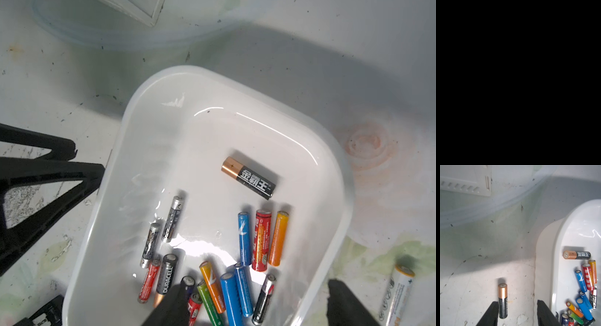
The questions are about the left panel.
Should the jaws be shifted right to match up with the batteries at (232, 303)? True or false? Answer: False.
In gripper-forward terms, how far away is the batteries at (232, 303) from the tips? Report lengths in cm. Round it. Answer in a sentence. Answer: Measured along the approach axis, the fingertips are short of the batteries at (232, 303) by 8 centimeters.
